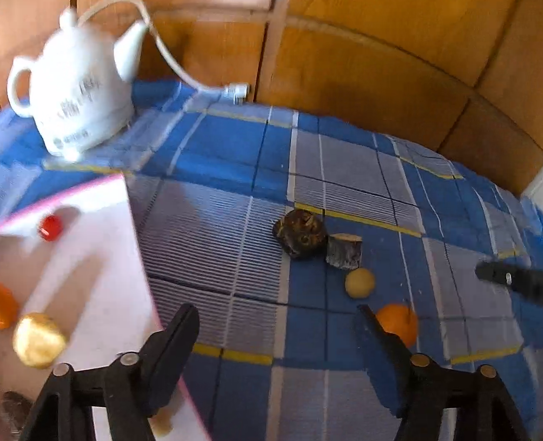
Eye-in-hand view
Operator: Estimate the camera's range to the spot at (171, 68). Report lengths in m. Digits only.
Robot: 0.370
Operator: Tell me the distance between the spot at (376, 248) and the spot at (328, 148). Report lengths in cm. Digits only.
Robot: 16.6
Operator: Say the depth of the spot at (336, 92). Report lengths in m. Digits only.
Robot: 0.395
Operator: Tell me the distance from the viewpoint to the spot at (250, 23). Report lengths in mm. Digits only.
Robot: 311
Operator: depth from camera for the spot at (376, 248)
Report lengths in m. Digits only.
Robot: 0.253
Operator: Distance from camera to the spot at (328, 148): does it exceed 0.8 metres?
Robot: No.
